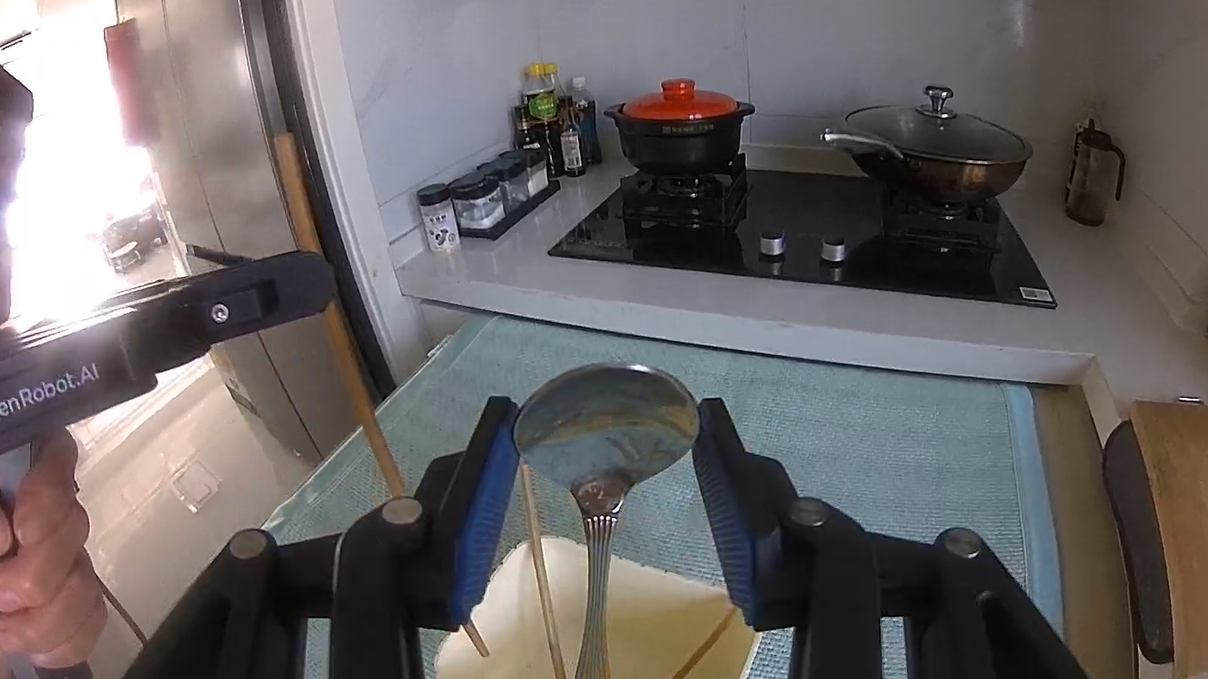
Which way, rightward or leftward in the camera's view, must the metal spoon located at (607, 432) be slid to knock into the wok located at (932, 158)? rightward
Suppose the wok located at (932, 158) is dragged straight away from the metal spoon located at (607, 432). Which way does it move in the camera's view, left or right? right
